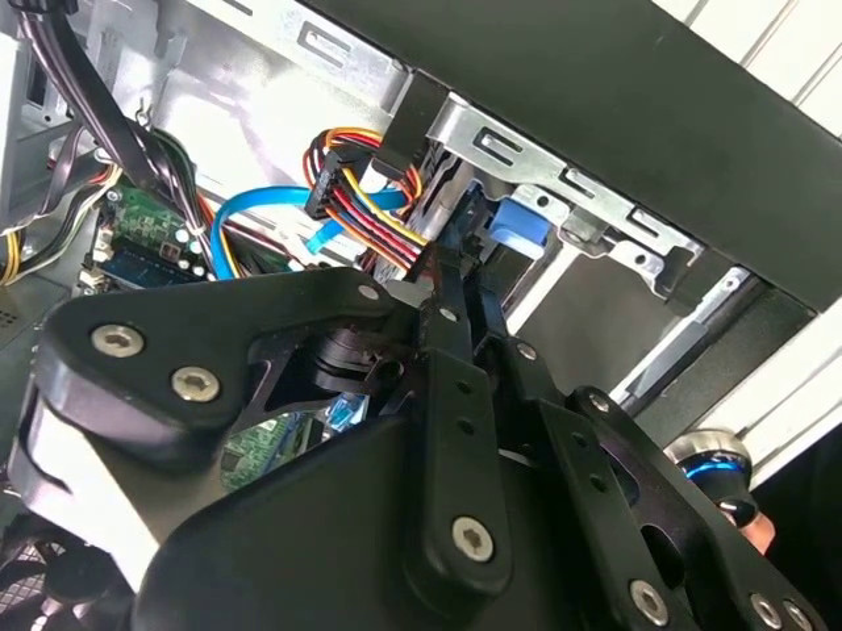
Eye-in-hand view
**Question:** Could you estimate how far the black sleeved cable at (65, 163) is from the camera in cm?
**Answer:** 21.8 cm

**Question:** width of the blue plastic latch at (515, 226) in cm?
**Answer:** 1.2 cm

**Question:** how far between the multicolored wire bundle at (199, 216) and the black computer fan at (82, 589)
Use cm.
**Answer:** 26.0 cm

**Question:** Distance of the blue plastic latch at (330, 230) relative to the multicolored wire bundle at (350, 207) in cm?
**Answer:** 9.3 cm

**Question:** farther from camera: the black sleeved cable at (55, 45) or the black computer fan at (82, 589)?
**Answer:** the black computer fan

